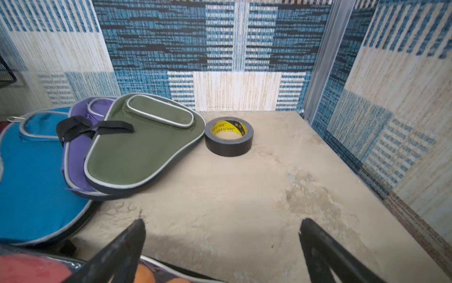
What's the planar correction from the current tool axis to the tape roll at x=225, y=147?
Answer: 0.1 centimetres to the right, then 6.4 centimetres down
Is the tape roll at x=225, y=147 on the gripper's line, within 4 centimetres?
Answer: nope
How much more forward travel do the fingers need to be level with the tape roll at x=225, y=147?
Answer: roughly 21.1 centimetres
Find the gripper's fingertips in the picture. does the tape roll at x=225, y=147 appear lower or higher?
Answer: higher
